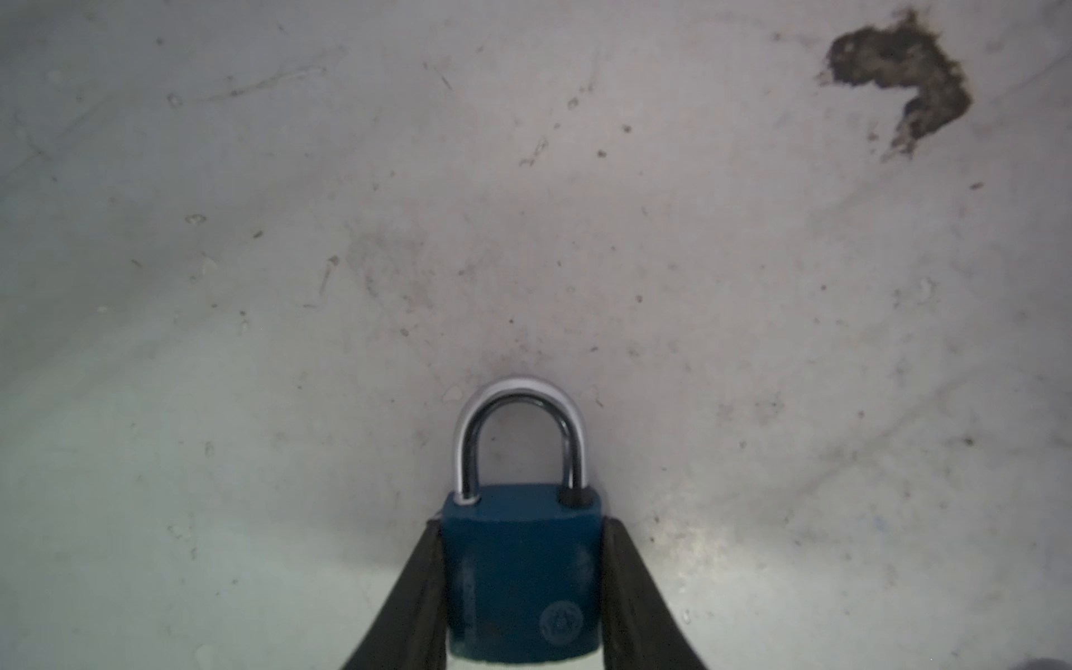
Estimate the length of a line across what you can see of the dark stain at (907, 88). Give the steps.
Physical span ≈ 2.7 cm
Edges: (861, 28), (939, 129)
Span in pixels = √((939 − 861)² + (129 − 28)²) = 128 px
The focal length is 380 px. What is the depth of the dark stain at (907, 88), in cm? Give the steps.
Distance = focal length × physical span ÷ span in pixels = 380 × 2.7 ÷ 128 = 8.0 cm
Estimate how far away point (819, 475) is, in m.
0.093
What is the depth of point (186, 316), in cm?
9.7
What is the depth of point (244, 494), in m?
0.102
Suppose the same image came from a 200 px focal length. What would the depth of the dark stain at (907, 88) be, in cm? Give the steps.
Distance = focal length × physical span ÷ span in pixels = 200 × 2.7 ÷ 128 = 4.2 cm
